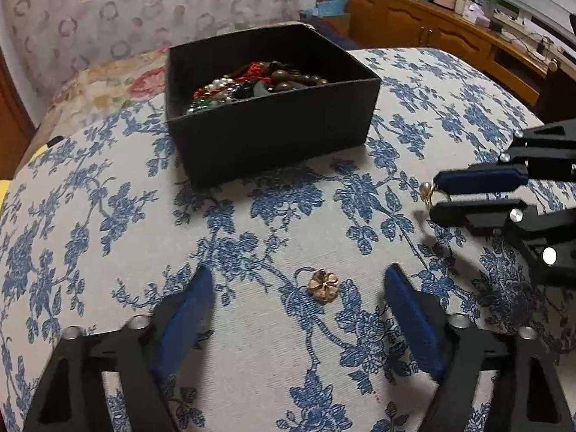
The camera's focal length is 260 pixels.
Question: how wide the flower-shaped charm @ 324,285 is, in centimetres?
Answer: 1.5 cm.

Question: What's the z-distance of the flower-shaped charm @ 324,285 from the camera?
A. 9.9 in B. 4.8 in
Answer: B. 4.8 in

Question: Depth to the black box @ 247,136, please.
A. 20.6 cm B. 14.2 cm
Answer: B. 14.2 cm

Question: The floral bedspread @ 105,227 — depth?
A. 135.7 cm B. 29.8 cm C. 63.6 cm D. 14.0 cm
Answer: D. 14.0 cm

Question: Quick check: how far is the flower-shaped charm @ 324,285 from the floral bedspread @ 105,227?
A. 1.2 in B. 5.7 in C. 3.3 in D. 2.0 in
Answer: B. 5.7 in

